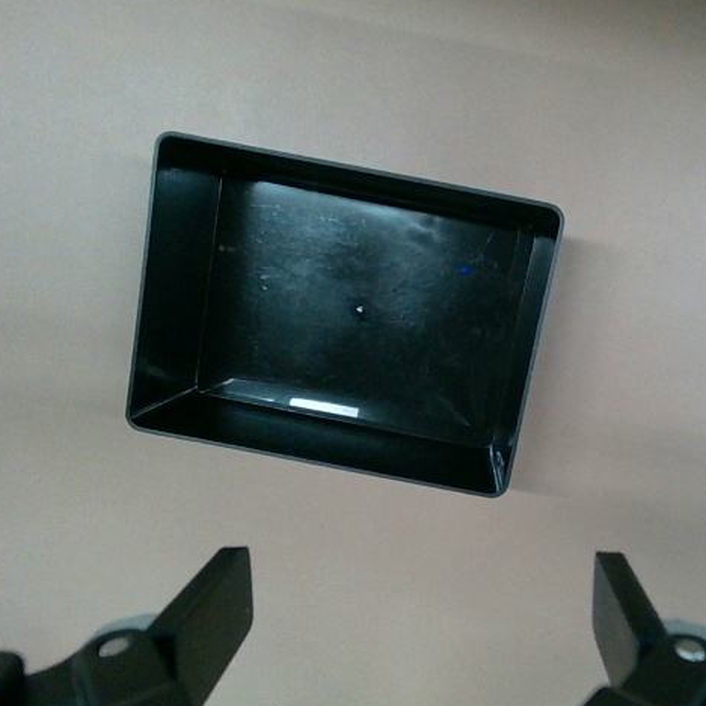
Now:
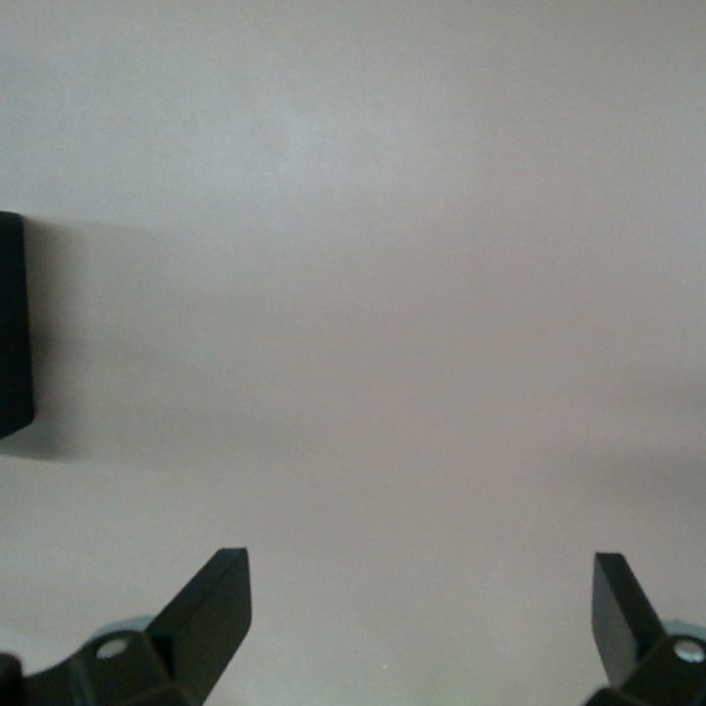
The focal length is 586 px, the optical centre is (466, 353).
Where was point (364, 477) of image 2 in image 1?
[283, 513]
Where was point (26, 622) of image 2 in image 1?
out of view
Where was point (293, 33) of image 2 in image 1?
[266, 77]
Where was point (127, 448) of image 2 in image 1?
[37, 462]
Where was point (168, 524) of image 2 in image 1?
[70, 544]
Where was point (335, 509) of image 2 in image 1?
[250, 543]
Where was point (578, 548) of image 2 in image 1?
[488, 602]
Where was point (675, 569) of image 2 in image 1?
[578, 630]
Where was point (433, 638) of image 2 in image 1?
[335, 684]
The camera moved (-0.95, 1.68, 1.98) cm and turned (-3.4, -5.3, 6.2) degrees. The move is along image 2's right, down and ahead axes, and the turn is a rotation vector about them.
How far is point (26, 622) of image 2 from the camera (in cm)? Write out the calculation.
In image 1: out of view, so can't triangulate
Depth ≈ 67.4 cm
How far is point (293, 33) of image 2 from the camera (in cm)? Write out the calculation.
In image 1: (266, 77)
Lens distortion: small
With the camera's turn undone = (266, 77) rotated by (3.4, 5.3, -6.2) degrees = (290, 63)
Disparity in y = 63 - 33 = 30 px
Pixels from centre = 63 - 353 = -290 px
Depth = (focal length * move down - pixels from centre * move ahead) / disparity = (586 * 1.68 - (-290) * 1.98) / 30 = (984.48 - (-574.2)) / 30 = 1558.68 / 30 = 52.0 cm
